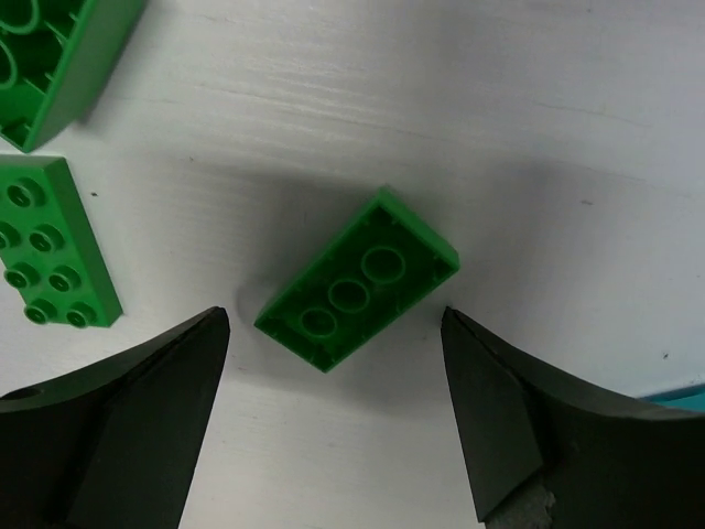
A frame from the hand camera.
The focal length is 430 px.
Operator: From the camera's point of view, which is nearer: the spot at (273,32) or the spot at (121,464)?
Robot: The spot at (121,464).
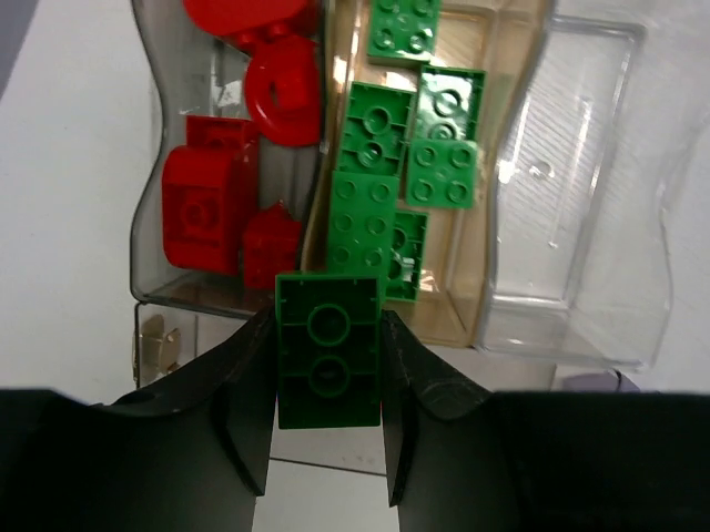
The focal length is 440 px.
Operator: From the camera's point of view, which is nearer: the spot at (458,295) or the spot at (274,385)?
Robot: The spot at (274,385).
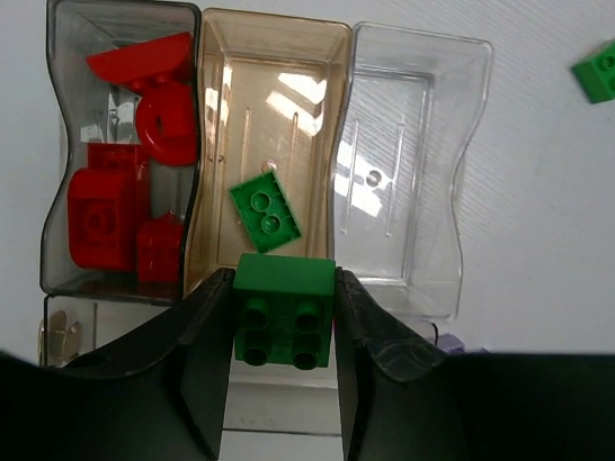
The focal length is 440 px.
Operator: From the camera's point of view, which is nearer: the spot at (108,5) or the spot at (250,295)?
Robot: The spot at (250,295).
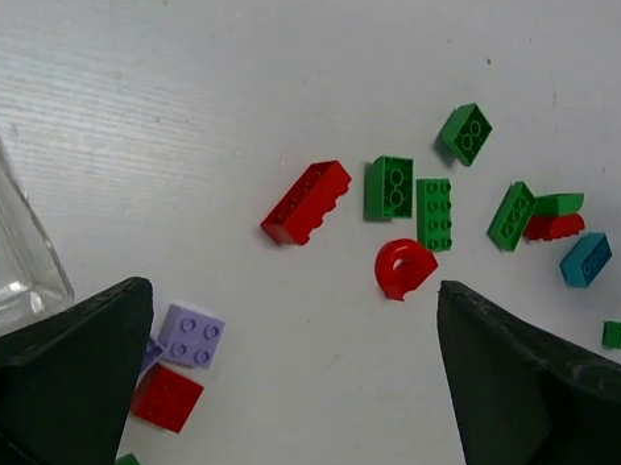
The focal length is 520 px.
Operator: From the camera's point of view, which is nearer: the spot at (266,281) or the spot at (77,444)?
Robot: The spot at (77,444).
